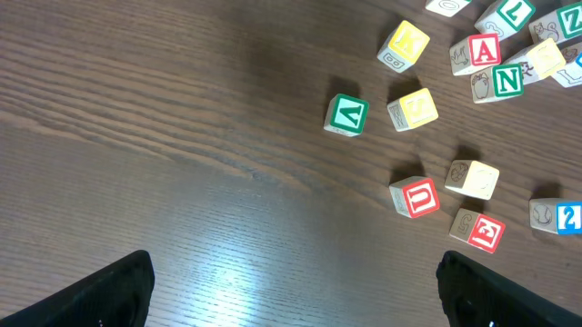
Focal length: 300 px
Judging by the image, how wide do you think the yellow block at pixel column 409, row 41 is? Somewhere near 3.0 centimetres.
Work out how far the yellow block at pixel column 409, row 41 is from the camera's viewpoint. The depth is 26.4 centimetres.
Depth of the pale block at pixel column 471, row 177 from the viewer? Roughly 27.1 centimetres.
